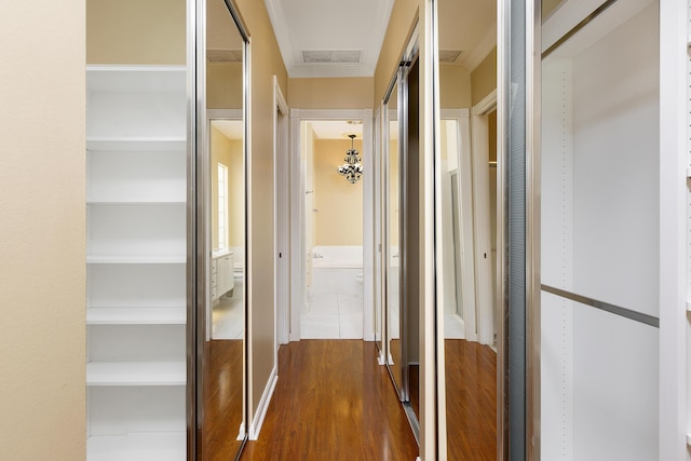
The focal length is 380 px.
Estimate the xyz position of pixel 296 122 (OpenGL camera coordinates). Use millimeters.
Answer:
(-526, 1156, -4070)

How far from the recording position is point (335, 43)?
11.7ft

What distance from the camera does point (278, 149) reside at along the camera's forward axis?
376 centimetres

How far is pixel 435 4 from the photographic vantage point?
5.69 ft

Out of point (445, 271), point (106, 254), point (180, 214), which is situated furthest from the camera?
point (445, 271)

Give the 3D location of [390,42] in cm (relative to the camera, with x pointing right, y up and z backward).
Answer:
(35, 147, -297)

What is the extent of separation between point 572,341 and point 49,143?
41.9 inches

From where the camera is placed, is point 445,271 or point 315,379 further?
point 315,379

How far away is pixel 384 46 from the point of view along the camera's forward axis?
3.26 m

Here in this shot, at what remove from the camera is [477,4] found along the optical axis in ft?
4.19

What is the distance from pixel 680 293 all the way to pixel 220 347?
1.59m

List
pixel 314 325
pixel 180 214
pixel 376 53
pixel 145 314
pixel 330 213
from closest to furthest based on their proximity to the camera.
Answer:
pixel 145 314 → pixel 180 214 → pixel 376 53 → pixel 314 325 → pixel 330 213

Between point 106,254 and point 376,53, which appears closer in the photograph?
point 106,254

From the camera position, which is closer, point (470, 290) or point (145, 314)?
point (145, 314)

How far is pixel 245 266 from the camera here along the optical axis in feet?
7.20

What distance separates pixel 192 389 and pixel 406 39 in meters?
2.21

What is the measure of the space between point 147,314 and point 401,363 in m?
2.02

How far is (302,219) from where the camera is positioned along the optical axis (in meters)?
4.42

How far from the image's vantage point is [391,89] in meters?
3.07

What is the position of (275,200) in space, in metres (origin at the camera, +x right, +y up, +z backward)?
(-0.60, 0.26, -3.27)

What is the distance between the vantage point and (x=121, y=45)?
35.3 inches

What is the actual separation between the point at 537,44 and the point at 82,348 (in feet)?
3.85

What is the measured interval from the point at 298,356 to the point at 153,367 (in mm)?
2705
